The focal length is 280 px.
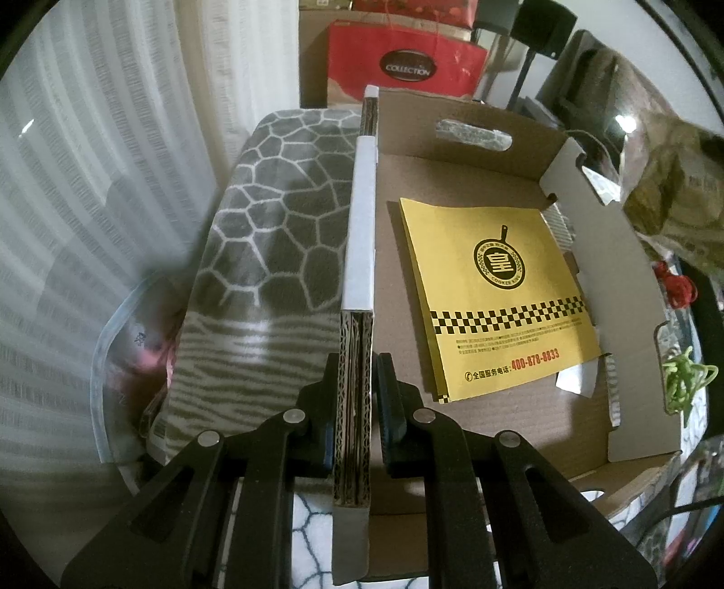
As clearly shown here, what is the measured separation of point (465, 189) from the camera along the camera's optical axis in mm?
197

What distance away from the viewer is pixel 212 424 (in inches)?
4.43

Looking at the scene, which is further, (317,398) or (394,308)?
(394,308)

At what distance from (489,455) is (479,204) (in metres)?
0.182

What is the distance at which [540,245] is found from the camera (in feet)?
0.562

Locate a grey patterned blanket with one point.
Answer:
[281,218]

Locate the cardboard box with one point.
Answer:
(498, 150)

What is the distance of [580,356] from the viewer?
134mm

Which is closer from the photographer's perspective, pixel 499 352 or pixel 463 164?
pixel 499 352

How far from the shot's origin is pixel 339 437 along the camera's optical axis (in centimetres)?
7.0

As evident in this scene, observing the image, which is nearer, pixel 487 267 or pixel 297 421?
pixel 297 421

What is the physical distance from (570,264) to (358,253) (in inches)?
7.25

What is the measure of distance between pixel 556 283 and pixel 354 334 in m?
0.157

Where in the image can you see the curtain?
(91, 181)

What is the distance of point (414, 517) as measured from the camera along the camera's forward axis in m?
0.095

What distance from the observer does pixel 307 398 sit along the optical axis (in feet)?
0.273

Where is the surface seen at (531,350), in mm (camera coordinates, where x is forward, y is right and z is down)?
(135, 97, 29)

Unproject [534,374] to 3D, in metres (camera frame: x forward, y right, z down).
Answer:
(0.129, 0.097, 0.042)

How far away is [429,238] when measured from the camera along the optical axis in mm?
163

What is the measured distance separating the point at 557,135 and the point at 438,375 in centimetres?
23.4
